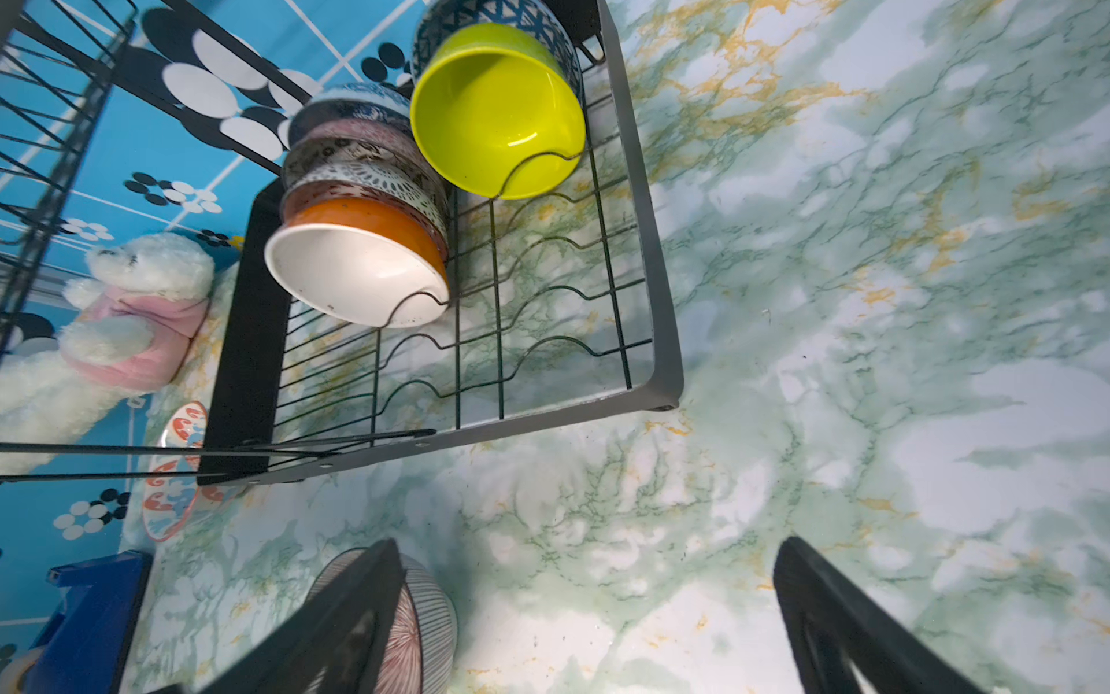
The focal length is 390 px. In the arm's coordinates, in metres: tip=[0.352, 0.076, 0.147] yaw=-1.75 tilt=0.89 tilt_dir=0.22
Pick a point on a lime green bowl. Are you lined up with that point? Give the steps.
Lime green bowl: at (498, 109)
Spot straight below the gripper: (686, 520)
Offset right in the picture ≈ -0.103 m
Offset up in the picture ≈ 0.262 m
Picture right, in the arm's axes = (cos(yaw), sin(yaw)) = (cos(-1.75), sin(-1.75)) = (-0.178, -0.984)
Picture up, in the arm's axes = (-sin(yaw), cos(yaw)) = (0.984, -0.178)
Move = offset right × picture right + offset up × picture up = -0.103 × (-0.178, -0.984) + 0.262 × (0.984, -0.178) = (0.276, 0.055) m
New position = tip + move = (0.352, 0.076) + (0.276, 0.055) = (0.628, 0.131) m
Length of the move = √(0.276² + 0.055²) = 0.281 m
Lined up (within 0.02 m)? 0.281 ≥ 0.02, so no
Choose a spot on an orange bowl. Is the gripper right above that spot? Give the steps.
Orange bowl: at (373, 219)
Spot straight below the gripper: (686, 520)
Offset right in the picture ≈ -0.164 m
Offset up in the picture ≈ 0.165 m
Picture right, in the arm's axes = (cos(yaw), sin(yaw)) = (cos(-1.75), sin(-1.75)) = (-0.178, -0.984)
Picture up, in the arm's axes = (-sin(yaw), cos(yaw)) = (0.984, -0.178)
Move = offset right × picture right + offset up × picture up = -0.164 × (-0.178, -0.984) + 0.165 × (0.984, -0.178) = (0.192, 0.132) m
New position = tip + move = (0.352, 0.076) + (0.192, 0.132) = (0.544, 0.208) m
Length of the move = √(0.192² + 0.132²) = 0.233 m
Lined up (within 0.02 m)? 0.233 ≥ 0.02, so no
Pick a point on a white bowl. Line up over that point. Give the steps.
White bowl: at (354, 273)
Spot straight below the gripper: (686, 520)
Offset right in the picture ≈ -0.247 m
Offset up in the picture ≈ 0.170 m
Picture right, in the arm's axes = (cos(yaw), sin(yaw)) = (cos(-1.75), sin(-1.75)) = (-0.178, -0.984)
Picture up, in the arm's axes = (-sin(yaw), cos(yaw)) = (0.984, -0.178)
Move = offset right × picture right + offset up × picture up = -0.247 × (-0.178, -0.984) + 0.170 × (0.984, -0.178) = (0.211, 0.213) m
New position = tip + move = (0.352, 0.076) + (0.211, 0.213) = (0.563, 0.289) m
Length of the move = √(0.211² + 0.213²) = 0.300 m
Lined up before moving (within 0.02 m)? 0.300 ≥ 0.02, so no
